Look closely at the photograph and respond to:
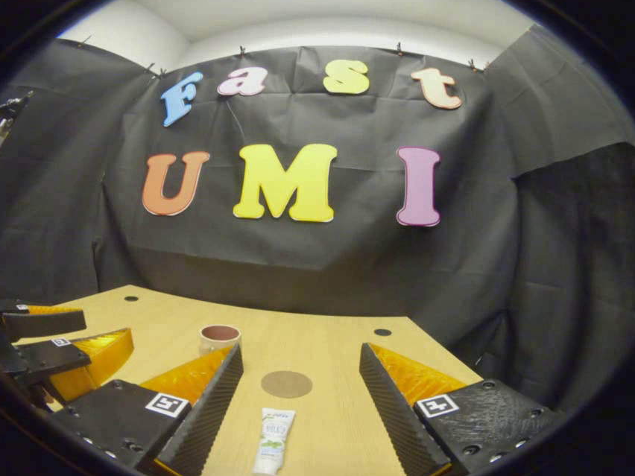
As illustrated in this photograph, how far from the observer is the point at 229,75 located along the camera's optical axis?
92.5 cm

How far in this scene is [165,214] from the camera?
32.63 inches

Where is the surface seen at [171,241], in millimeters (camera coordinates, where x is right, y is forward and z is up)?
(-568, 801, -15)

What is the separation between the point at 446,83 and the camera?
746 millimetres

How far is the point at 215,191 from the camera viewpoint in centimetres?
83.9

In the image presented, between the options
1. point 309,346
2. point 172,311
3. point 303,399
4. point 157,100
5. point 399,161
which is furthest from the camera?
point 157,100

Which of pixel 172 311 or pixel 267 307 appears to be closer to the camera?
pixel 172 311

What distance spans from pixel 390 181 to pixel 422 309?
522 millimetres

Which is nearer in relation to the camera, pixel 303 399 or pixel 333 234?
pixel 303 399

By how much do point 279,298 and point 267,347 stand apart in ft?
0.934

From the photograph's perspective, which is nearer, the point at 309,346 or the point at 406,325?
the point at 309,346

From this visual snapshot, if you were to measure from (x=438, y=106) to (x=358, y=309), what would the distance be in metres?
0.985

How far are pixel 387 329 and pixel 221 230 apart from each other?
2.215 feet

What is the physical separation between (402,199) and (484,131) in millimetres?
546

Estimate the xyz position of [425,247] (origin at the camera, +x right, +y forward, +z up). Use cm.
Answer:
(36.4, 74.6, -3.6)

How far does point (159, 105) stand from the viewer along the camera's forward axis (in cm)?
92.0

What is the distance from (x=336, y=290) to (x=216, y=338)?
465 mm

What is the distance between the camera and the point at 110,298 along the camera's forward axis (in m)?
0.584

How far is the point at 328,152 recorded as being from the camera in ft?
2.736

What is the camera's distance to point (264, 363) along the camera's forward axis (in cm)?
43.3

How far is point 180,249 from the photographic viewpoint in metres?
0.792

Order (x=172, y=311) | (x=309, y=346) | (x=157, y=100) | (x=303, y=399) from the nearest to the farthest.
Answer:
(x=303, y=399)
(x=309, y=346)
(x=172, y=311)
(x=157, y=100)

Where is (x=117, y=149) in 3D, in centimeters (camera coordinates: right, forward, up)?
(-110.1, 86.5, 57.0)
